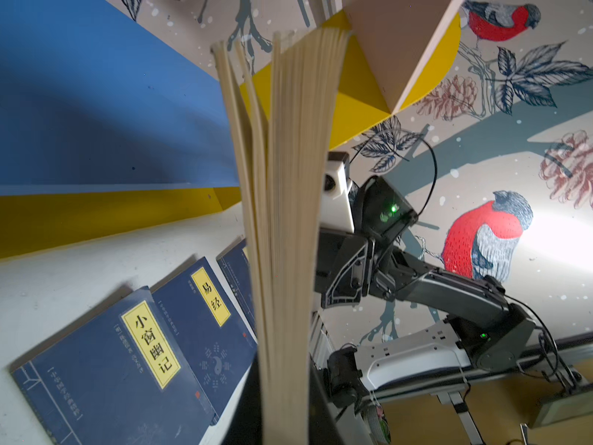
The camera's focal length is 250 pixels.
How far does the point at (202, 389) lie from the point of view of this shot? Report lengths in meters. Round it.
About 0.33 m

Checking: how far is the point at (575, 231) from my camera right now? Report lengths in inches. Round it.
About 27 in

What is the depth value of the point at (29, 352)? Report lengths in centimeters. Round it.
About 20 cm

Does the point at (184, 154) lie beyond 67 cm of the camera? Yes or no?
No

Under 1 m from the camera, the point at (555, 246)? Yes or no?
Yes

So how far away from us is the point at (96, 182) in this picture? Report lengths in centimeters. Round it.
About 16 cm

